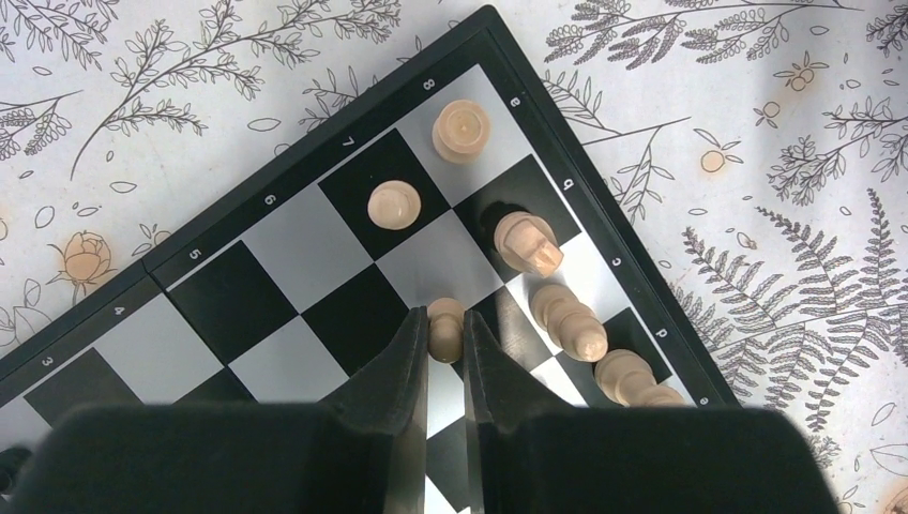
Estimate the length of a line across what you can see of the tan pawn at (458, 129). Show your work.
True size ≈ 1.4 cm
Endpoints: (438, 118), (484, 145)
Size in the image = √((484 − 438)² + (145 − 118)²) = 53 px
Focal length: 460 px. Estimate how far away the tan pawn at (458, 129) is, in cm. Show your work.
Depth = focal length × true size / size in the image = 460 × 1.4 / 53 = 12.2 cm
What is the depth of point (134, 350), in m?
0.16
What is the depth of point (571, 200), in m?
0.15
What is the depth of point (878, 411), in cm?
19.0
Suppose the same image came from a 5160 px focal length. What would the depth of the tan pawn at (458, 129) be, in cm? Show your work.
Depth = focal length × true size / size in the image = 5160 × 1.4 / 53 = 136.3 cm
